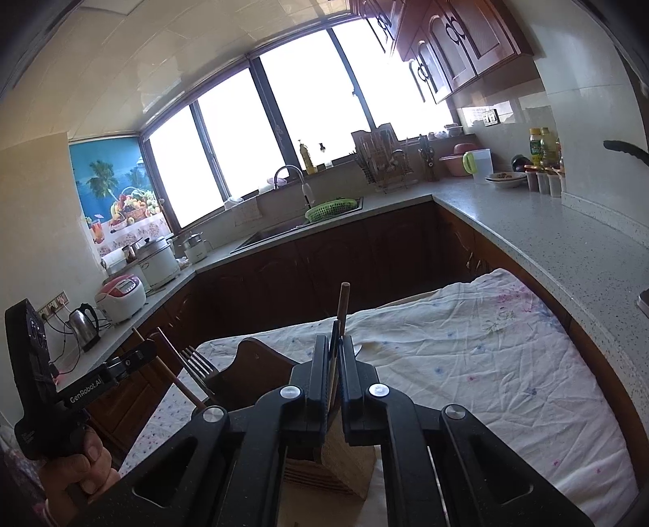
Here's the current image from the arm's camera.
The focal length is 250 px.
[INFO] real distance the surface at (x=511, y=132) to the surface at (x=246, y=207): 1.81 m.
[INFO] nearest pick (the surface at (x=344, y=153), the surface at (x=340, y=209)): The surface at (x=340, y=209).
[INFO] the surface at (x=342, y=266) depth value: 1.27 m.
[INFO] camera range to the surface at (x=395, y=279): 1.27 m.
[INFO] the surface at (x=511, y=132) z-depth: 0.86 m.
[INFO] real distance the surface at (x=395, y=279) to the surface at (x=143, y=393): 1.40 m.
